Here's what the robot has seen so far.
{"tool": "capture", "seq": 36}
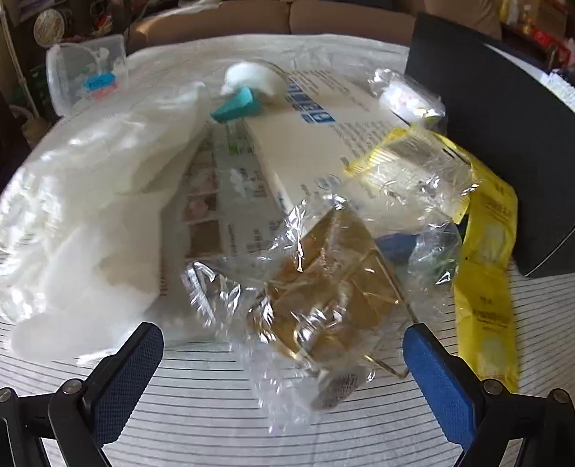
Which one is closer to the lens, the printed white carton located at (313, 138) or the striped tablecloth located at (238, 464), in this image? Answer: The striped tablecloth is the nearer one.
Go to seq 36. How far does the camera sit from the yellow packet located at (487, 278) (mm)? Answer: The yellow packet located at (487, 278) sits about 152 mm away.
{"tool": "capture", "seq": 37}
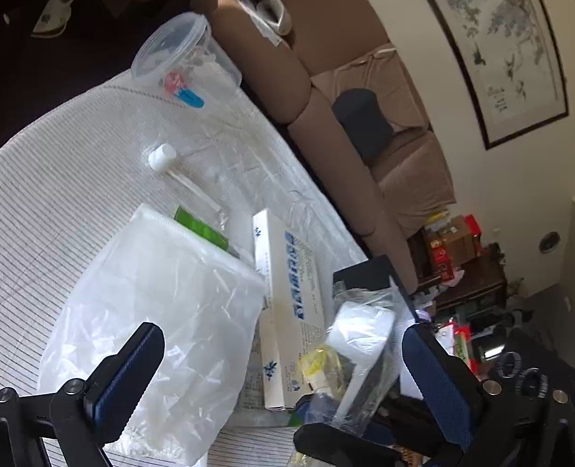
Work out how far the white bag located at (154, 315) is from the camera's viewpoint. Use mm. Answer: Depth: 155 mm.
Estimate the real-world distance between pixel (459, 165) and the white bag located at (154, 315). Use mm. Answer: The distance is about 2254 mm.
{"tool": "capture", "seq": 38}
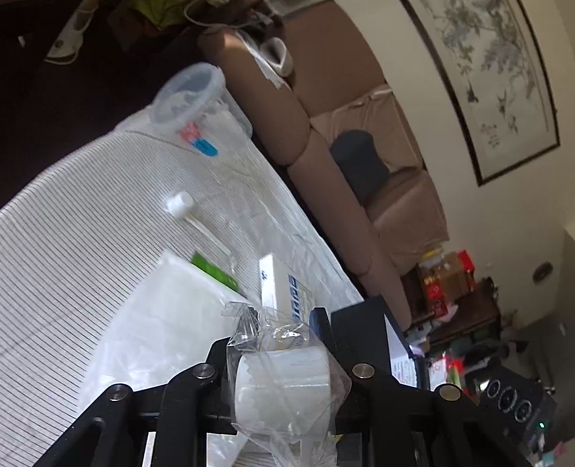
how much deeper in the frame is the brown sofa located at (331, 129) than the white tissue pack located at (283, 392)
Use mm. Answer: 1317 mm.
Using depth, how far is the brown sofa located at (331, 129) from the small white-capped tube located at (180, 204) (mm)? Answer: Best guess: 1238 mm.
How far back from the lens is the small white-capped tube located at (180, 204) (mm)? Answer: 304 mm from the camera.
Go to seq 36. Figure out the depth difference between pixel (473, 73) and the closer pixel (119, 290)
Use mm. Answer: Estimated 81 mm.
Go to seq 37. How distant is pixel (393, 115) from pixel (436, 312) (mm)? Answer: Roughly 1899 mm.
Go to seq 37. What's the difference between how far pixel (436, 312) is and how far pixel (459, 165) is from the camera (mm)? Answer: Around 552 mm deeper.
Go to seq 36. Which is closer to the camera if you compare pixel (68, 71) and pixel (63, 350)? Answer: Pixel (63, 350) is closest.
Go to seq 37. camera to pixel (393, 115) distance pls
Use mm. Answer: About 1393 mm.
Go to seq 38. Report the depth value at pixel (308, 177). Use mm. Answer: 1100 mm.
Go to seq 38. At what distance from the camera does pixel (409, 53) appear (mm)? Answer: Roughly 1397 mm from the viewpoint.
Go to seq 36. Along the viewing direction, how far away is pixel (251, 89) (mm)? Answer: Estimated at 200 mm.
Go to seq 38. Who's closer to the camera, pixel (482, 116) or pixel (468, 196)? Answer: I'd say pixel (482, 116).
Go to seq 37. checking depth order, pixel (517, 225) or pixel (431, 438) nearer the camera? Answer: Pixel (431, 438) is the nearer one.
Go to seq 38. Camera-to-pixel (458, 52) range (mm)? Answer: Roughly 1340 mm from the viewpoint.
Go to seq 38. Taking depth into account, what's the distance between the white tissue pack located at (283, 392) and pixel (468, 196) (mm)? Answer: Roughly 2344 mm.
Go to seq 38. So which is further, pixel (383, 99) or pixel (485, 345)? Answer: That would be pixel (485, 345).
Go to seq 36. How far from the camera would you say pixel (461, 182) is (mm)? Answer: About 139 mm.
